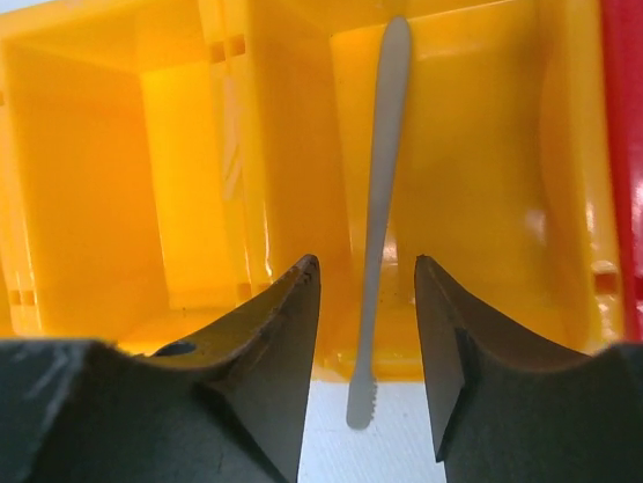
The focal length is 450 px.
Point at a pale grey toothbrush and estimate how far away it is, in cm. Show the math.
Position in the image: (394, 64)
Edge pixels: (356, 429), (399, 16)
Apparent span = √((399 − 356)² + (429 − 16)²) = 415 px
Physical span ≈ 18.4 cm
Distance from the camera = focal length × physical span ÷ apparent span = 450 × 18.4 ÷ 415 = 20.0 cm
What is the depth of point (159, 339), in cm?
22.8
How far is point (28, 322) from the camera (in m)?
0.201
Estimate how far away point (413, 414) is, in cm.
23.3
